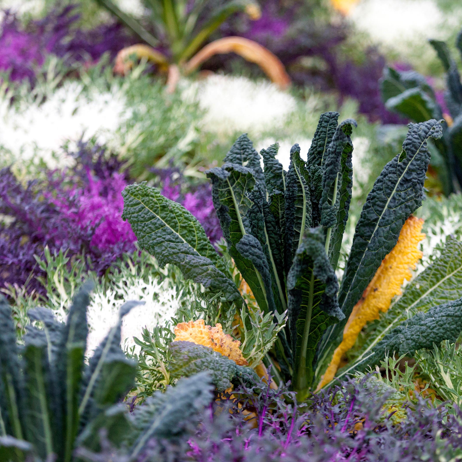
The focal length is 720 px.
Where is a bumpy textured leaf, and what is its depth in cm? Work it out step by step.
Pixel: (384, 217)
Edges: (322, 353), (431, 120)
Apparent size = sqrt((431 - 322)^2 + (353 - 120)^2) = 257 px
Physical size: about 28.9 cm
Distance from the camera = focal length * physical size / apparent size = 720 * 28.9 / 257 = 81.0 cm
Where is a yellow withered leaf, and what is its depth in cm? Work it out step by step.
Pixel: (381, 289)
Edges: (317, 388), (423, 220)
Apparent size = sqrt((423 - 317)^2 + (388 - 220)^2) = 199 px
Physical size: about 24.1 cm
Distance from the camera = focal length * physical size / apparent size = 720 * 24.1 / 199 = 87.2 cm
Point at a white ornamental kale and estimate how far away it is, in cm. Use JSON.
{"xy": [55, 122], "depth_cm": 120.2}
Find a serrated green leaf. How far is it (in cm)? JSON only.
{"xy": [427, 328], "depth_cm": 78.8}
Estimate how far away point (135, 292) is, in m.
0.87
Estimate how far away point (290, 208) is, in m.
0.80
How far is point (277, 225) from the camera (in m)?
0.81
